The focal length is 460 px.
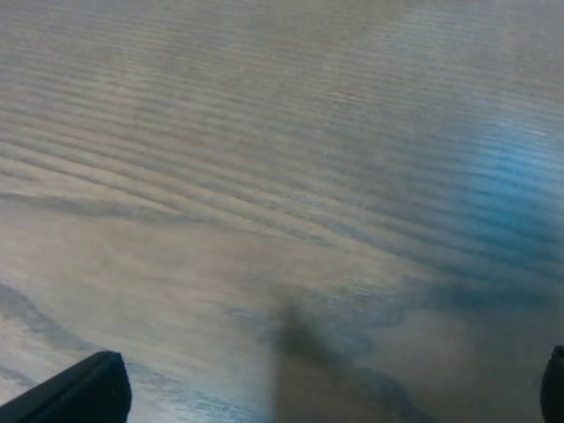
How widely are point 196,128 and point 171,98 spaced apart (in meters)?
0.03

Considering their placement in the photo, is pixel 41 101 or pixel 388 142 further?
pixel 41 101

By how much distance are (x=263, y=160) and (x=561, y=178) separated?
0.442 feet

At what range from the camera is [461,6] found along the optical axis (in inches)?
9.53

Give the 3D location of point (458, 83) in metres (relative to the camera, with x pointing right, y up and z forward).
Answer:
(0.088, 0.064, 0.219)

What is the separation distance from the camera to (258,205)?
0.21 metres

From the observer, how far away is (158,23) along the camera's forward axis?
0.27 m

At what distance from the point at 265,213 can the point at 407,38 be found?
12.4cm

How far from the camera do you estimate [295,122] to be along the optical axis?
223 millimetres

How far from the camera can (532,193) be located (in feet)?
0.61

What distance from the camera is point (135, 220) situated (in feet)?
0.70

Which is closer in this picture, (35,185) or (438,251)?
(438,251)

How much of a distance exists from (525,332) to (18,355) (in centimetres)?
20.0

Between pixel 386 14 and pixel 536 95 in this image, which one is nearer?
pixel 536 95

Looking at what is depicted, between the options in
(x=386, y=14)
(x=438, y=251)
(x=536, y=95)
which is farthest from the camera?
(x=386, y=14)

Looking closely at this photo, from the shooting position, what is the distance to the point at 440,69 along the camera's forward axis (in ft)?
0.74

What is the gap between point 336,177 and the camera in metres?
0.21

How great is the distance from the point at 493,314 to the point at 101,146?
0.20 metres

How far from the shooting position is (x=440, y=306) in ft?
0.57

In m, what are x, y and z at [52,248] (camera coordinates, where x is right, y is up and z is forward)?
(-0.101, -0.017, 0.212)

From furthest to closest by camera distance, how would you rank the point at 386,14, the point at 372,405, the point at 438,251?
1. the point at 386,14
2. the point at 438,251
3. the point at 372,405

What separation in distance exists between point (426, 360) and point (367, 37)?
0.17 m

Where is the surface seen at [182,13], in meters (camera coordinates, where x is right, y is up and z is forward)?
(-0.057, 0.115, 0.269)
